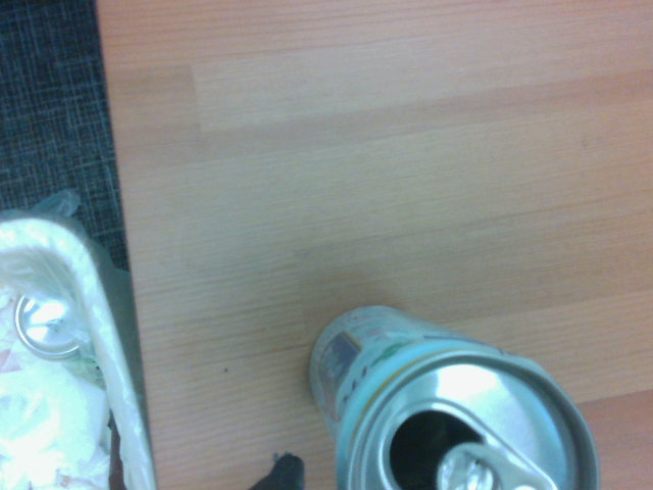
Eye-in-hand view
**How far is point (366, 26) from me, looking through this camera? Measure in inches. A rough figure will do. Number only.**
10

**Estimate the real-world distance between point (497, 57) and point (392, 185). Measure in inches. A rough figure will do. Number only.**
3

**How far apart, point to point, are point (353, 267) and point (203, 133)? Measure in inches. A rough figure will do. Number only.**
3

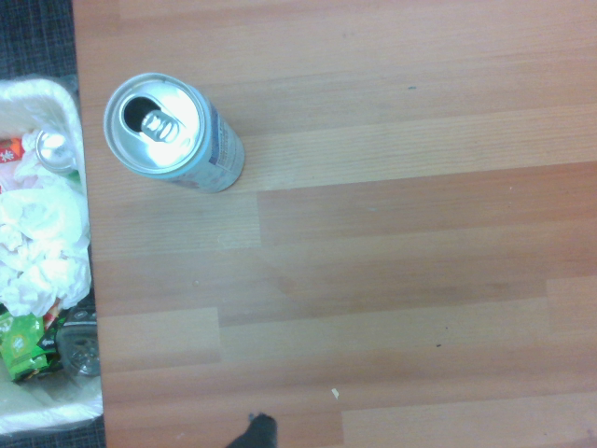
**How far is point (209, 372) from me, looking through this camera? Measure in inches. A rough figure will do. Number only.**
16

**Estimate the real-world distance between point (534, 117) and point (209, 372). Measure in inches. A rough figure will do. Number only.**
12

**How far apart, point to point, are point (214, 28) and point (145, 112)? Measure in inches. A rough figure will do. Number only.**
6

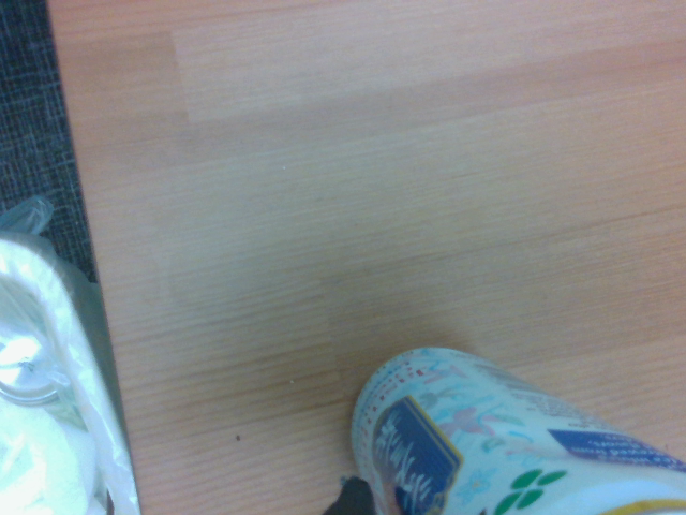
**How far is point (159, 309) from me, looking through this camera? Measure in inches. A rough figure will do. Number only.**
7

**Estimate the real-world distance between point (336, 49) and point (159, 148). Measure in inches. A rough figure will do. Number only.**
2

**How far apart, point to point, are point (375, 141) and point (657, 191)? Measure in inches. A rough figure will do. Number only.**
3

